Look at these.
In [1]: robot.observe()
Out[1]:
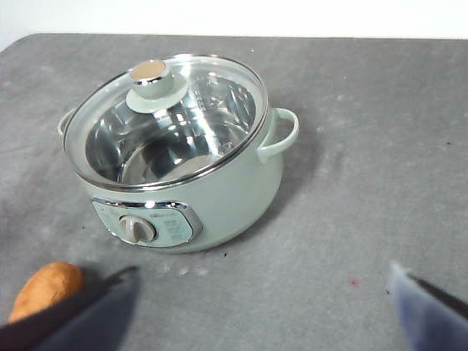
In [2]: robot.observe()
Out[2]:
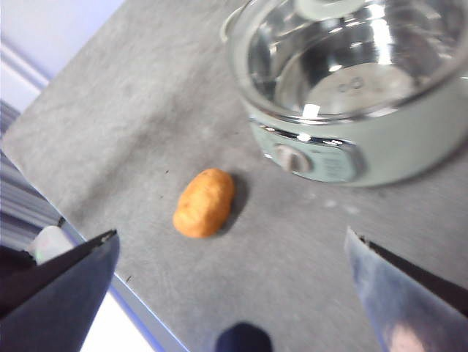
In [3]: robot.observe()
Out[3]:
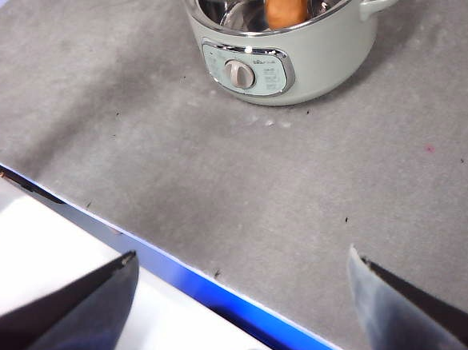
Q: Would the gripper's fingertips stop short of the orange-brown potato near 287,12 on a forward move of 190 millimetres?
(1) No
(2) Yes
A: (2)
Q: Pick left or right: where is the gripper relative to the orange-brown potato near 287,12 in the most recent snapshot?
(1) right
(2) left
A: (2)
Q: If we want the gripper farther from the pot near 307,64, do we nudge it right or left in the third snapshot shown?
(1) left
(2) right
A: (1)
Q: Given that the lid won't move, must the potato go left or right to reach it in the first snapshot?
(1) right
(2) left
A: (1)
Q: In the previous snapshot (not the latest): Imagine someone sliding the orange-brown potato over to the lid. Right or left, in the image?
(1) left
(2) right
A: (2)
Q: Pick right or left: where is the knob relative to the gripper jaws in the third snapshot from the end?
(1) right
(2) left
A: (2)
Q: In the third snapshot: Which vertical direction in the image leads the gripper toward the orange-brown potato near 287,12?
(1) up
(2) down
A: (1)
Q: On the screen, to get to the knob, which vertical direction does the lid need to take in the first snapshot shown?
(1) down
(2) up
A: (1)
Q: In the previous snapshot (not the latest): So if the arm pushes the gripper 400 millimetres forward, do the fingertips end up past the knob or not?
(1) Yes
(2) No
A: (1)
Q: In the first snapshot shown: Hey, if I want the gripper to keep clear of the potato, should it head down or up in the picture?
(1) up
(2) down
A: (1)
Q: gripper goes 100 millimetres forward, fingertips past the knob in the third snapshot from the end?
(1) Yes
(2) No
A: (2)
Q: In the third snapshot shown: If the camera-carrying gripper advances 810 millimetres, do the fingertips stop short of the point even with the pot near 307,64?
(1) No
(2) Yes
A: (1)
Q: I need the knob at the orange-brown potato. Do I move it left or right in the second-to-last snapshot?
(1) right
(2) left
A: (2)
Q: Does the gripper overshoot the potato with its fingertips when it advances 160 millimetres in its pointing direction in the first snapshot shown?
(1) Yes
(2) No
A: (2)
